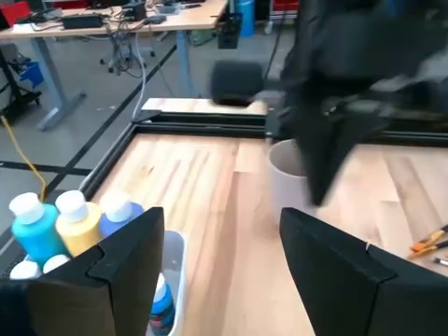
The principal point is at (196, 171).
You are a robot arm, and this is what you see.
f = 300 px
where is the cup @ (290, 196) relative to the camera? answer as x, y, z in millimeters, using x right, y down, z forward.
(123, 34, 396)
